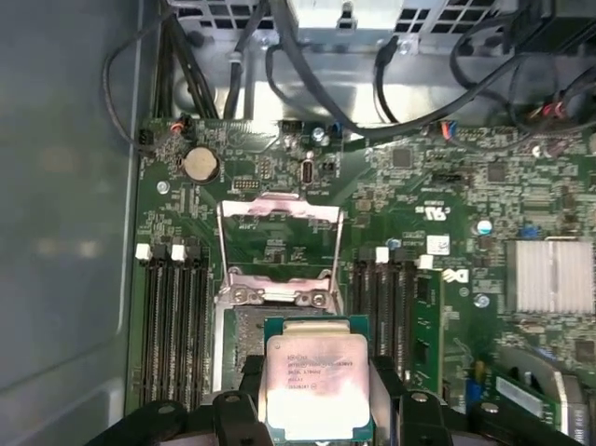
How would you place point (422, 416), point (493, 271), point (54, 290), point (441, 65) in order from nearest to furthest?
point (422, 416) → point (54, 290) → point (493, 271) → point (441, 65)

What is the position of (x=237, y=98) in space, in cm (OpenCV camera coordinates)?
(-4.1, -8.4, 24.8)

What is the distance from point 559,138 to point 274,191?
17.7 centimetres

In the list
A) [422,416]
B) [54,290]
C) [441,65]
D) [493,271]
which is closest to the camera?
[422,416]

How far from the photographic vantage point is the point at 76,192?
0.558ft

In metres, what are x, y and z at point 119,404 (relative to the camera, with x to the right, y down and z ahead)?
(-0.105, 0.108, 0.215)

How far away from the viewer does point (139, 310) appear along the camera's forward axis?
0.220m

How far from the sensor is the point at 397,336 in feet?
0.709

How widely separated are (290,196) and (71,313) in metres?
0.128

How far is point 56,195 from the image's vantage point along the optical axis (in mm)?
154

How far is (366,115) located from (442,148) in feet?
0.173

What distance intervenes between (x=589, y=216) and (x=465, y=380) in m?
0.124

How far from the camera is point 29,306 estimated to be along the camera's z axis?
14.3 cm

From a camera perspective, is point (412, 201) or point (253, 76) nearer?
point (412, 201)

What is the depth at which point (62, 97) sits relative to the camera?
0.155 metres

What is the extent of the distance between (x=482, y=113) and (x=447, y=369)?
0.163m

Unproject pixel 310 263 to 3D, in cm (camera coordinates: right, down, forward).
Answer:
(0.7, 2.4, 22.3)

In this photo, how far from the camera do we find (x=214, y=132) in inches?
9.08

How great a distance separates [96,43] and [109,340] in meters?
0.156

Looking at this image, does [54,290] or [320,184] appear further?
[320,184]

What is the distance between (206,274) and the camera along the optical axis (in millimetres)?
222

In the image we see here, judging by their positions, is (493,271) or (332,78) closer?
(493,271)

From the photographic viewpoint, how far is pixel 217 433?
93 mm
